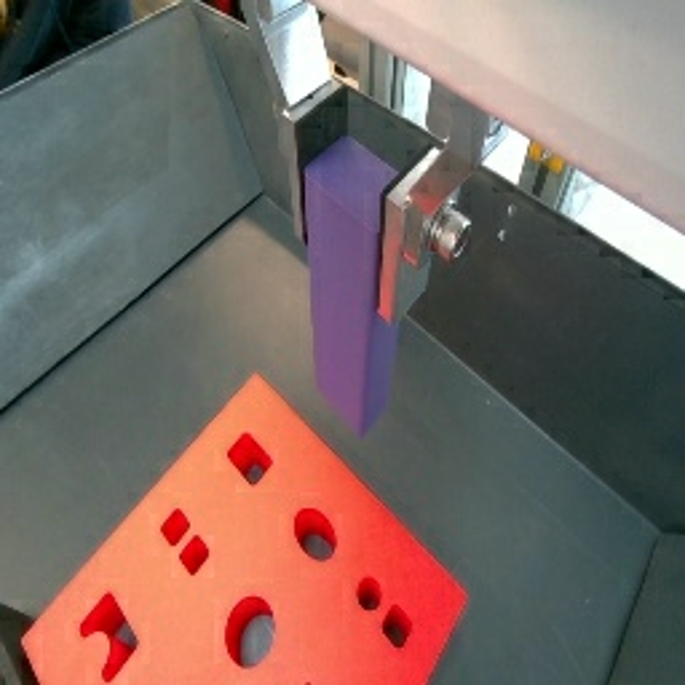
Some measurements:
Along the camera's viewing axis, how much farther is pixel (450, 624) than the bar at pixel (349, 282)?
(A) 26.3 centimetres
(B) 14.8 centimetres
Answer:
(B)
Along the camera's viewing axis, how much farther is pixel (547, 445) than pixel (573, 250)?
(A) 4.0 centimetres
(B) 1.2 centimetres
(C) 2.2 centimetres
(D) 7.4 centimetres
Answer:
(D)
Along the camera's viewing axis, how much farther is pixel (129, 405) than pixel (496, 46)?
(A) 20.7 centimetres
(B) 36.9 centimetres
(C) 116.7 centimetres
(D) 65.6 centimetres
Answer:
(B)
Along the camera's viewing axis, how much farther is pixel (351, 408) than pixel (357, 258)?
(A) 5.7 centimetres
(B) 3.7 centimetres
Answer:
(A)
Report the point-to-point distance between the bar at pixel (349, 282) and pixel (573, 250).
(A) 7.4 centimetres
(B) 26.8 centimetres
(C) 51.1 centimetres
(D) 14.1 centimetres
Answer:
(B)
